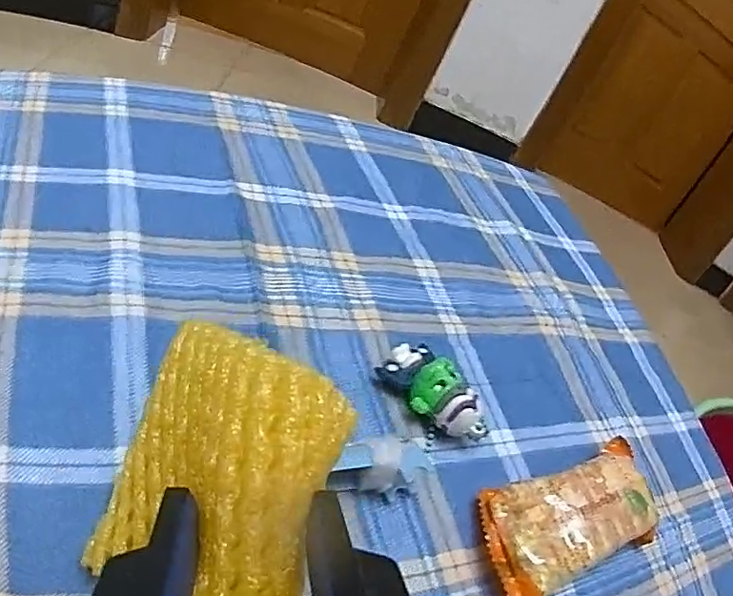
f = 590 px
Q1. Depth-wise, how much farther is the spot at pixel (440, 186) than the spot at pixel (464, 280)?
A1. 69mm

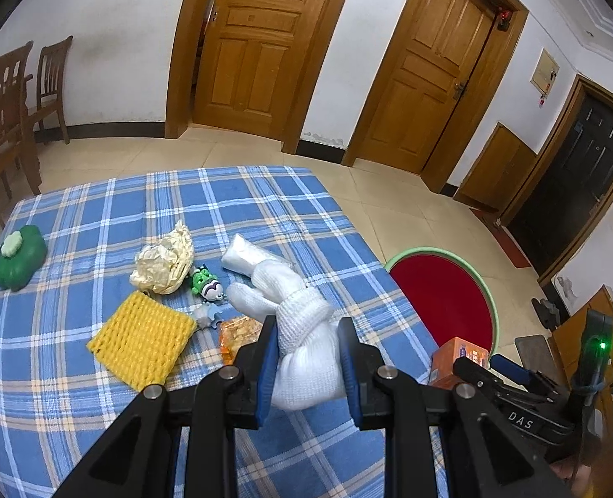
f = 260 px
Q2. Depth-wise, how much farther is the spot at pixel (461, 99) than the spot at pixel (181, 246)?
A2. 1449mm

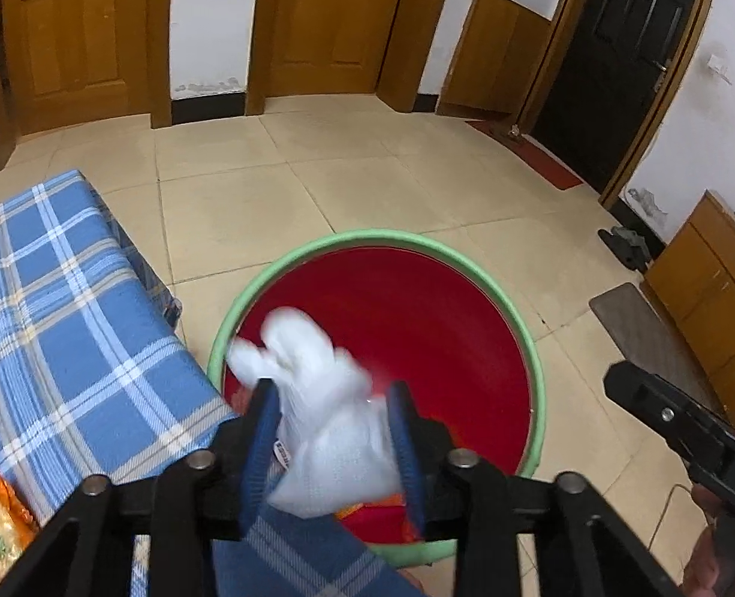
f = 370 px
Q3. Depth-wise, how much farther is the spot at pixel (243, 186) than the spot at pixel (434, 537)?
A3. 1110mm

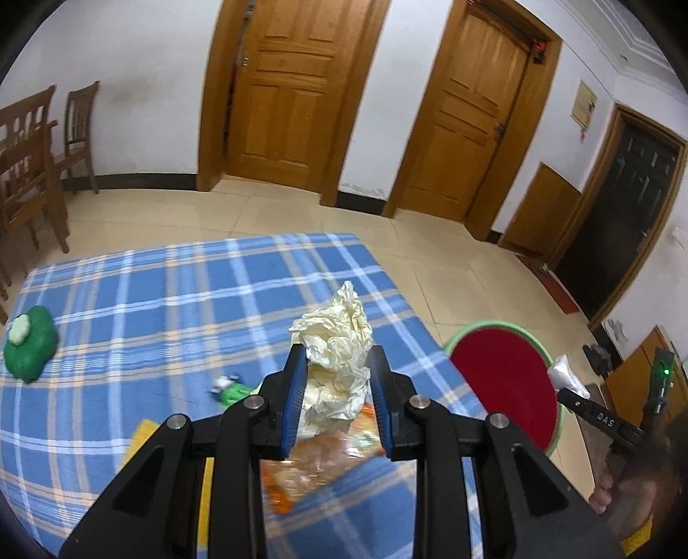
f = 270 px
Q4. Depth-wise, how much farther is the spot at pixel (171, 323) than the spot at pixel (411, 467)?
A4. 50mm

